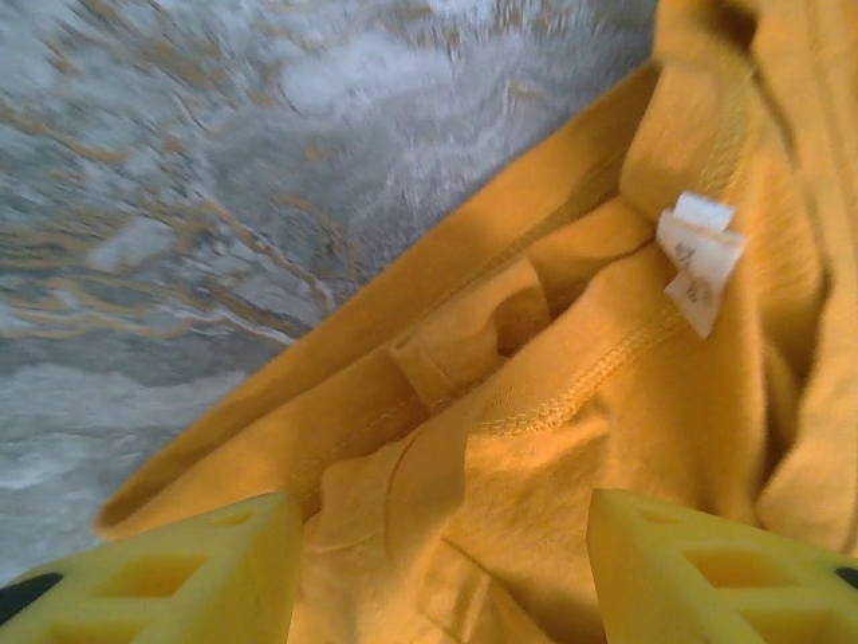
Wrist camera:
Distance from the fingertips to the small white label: 7.4 cm.
